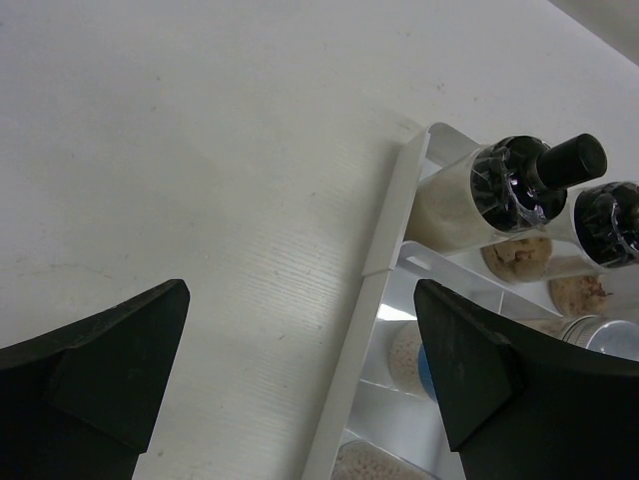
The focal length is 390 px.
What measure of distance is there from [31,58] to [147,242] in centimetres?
14.2

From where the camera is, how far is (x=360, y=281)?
30.2cm

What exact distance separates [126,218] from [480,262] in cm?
28.8

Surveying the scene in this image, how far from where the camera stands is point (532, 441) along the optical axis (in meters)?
0.069

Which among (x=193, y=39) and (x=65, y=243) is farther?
(x=193, y=39)

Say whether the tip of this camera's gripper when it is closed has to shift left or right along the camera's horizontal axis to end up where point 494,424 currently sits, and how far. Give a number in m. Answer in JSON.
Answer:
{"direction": "right", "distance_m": 0.044}

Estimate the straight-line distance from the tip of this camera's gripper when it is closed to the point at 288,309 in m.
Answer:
0.131

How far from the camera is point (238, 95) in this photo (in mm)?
298

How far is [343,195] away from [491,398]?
0.239 m

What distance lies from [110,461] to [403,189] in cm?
25.3

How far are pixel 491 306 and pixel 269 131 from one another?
0.224 meters

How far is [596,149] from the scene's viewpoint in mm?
202

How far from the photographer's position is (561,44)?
1.500ft

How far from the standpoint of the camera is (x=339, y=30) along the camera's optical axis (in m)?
0.345

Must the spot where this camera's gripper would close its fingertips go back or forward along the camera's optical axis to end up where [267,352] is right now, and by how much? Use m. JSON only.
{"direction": "forward", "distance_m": 0.116}

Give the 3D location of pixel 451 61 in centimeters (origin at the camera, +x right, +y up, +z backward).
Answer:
(14.0, 18.4, -38.6)

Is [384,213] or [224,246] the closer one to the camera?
[224,246]

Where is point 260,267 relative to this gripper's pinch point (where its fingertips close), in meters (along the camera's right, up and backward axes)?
(-0.032, 0.001, -0.127)

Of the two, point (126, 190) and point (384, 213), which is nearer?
point (126, 190)

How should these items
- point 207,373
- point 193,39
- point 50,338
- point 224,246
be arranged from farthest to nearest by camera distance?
point 193,39
point 224,246
point 207,373
point 50,338

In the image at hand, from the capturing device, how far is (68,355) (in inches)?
3.17

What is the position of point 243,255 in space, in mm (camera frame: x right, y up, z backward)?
(-48, -7, -274)

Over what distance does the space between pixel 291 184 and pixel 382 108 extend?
118 millimetres

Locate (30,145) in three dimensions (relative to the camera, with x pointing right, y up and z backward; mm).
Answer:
(-176, 63, -241)

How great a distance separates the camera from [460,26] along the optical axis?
0.402 m

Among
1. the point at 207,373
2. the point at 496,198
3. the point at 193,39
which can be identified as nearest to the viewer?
the point at 496,198

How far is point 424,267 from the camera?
305mm
